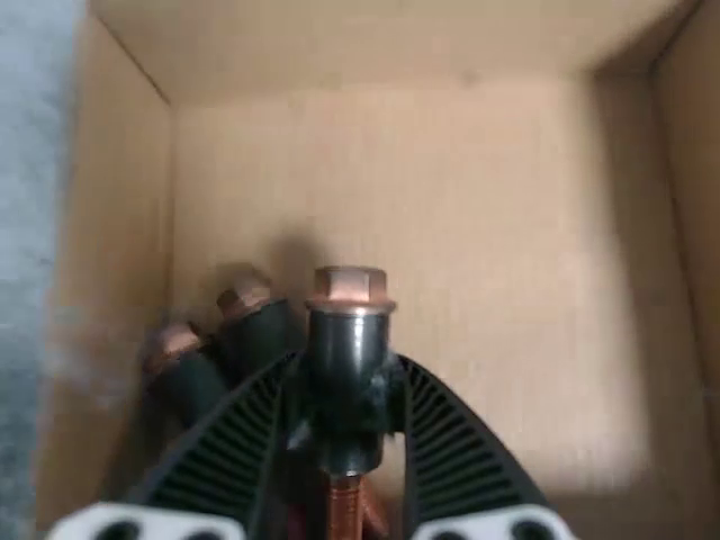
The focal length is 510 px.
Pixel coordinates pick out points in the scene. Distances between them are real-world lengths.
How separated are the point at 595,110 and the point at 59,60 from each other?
7.01 inches

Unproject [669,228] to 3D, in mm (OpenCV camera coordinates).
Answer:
(86, -12, 148)

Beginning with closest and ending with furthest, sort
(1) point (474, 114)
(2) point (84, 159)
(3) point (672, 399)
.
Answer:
(2) point (84, 159) → (3) point (672, 399) → (1) point (474, 114)

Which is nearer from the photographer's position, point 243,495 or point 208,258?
point 243,495

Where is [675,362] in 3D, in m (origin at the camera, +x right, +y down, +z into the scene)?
(0.083, 0.025, 0.140)

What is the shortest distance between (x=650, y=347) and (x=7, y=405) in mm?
184

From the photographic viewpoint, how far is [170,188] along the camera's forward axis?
0.502 feet

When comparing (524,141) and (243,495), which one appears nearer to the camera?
(243,495)

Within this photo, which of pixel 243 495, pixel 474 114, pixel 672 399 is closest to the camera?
pixel 243 495

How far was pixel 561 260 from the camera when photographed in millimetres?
148

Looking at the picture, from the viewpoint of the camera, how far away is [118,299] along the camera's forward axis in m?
0.121

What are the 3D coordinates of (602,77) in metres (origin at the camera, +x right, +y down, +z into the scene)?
(0.071, -0.060, 0.157)

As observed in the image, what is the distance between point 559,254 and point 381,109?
71mm

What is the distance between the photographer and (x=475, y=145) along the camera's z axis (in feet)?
0.517

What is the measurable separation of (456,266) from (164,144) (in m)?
0.093

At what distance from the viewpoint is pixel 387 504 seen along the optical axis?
0.133 meters

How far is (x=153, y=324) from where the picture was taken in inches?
5.44

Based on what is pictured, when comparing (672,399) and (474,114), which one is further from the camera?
(474,114)

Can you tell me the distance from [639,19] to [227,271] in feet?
0.434

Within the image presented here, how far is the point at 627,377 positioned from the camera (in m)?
0.140

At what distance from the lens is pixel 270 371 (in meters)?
0.112

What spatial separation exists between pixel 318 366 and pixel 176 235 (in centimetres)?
7.5

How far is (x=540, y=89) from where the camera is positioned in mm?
161
